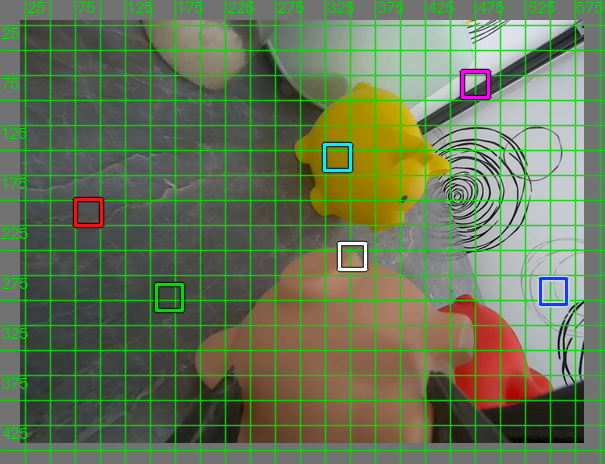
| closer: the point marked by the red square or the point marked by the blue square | The point marked by the red square. |
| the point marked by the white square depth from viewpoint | 11.8 cm. |
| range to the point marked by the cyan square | 22.9 cm. |
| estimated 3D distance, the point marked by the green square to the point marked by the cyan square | 15.1 cm. |
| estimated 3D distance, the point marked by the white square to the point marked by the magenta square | 77.7 cm. |
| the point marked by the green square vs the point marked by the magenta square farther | The point marked by the magenta square. |
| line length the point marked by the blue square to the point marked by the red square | 81.5 cm. |
